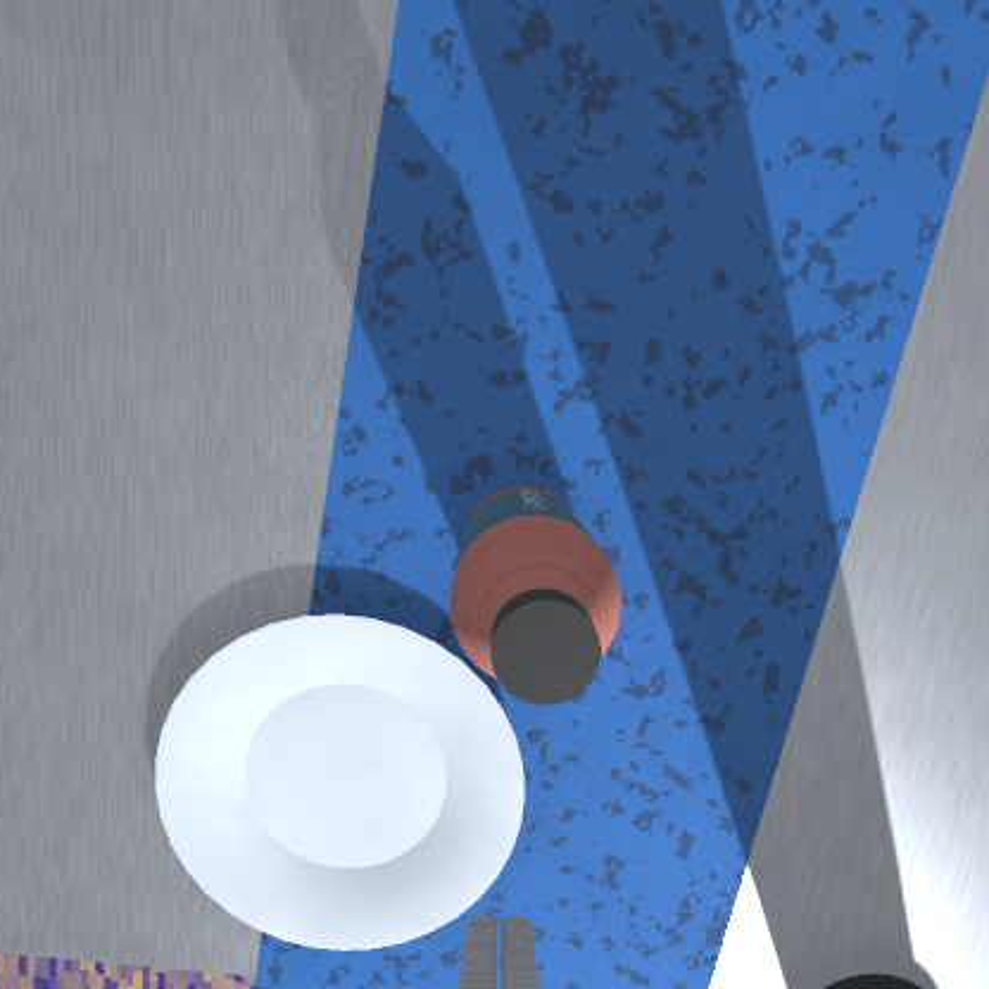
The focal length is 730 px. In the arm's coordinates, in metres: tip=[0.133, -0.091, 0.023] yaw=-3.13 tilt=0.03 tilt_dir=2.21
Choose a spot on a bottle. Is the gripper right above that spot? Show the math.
Bottle: at (538, 621)
Going straight down, the gripper lands at: (495, 675)
Offset right in the image ≈ 0.012 m
Offset up in the image ≈ 0.016 m
Image right, in the arm's axes = (cos(yaw), sin(yaw)) = (cos(-3.13), sin(-3.13)) = (-1.000, -0.012)
Image up, in the arm's axes = (-sin(yaw), cos(yaw)) = (0.012, -1.000)
Move = offset right × image right + offset up × image up = 0.012 × (-1.000, -0.012) + 0.016 × (0.012, -1.000) = (-0.012, -0.016) m
New position = tip + move = (0.133, -0.091) + (-0.012, -0.016) = (0.121, -0.107) m
Length of the move = √((-0.012)² + (-0.016)²) = 0.02000 m
Lined up (within 0.02 m)? 0.02000 ≥ 0.02, so no
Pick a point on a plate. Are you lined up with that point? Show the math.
Plate: at (338, 783)
Going straight down, the gripper lands at: (495, 675)
Offset right in the image ≈ -0.077 m
Offset up in the image ≈ -0.116 m
Image right, in the arm's axes = (cos(yaw), sin(yaw)) = (cos(-3.13), sin(-3.13)) = (-1.000, -0.012)
Image up, in the arm's axes = (-sin(yaw), cos(yaw)) = (0.012, -1.000)
Move = offset right × image right + offset up × image up = -0.077 × (-1.000, -0.012) + (-0.116) × (0.012, -1.000) = (0.076, 0.117) m
New position = tip + move = (0.133, -0.091) + (0.076, 0.117) = (0.209, 0.026) m
Length of the move = √(0.076² + 0.117²) = 0.140 m
Lined up (within 0.02 m)? 0.140 ≥ 0.02, so no
